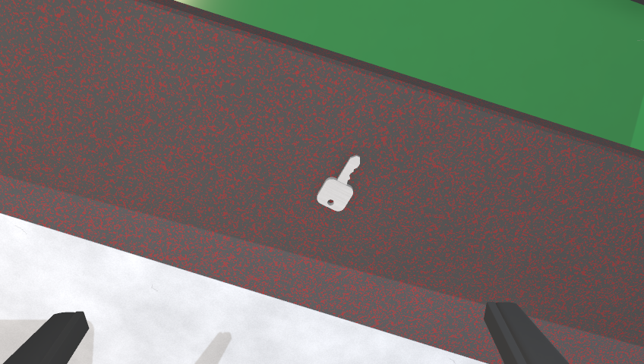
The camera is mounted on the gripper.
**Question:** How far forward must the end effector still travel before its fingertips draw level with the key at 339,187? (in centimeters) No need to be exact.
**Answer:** about 15 centimeters

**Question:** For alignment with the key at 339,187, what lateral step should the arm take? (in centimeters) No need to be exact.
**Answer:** 2 centimeters right

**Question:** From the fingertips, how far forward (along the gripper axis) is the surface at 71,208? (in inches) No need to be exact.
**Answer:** about 6 inches

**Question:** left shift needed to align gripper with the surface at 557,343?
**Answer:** nope

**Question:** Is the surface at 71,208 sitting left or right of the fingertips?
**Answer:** left

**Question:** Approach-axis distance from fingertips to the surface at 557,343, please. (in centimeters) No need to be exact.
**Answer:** about 15 centimeters

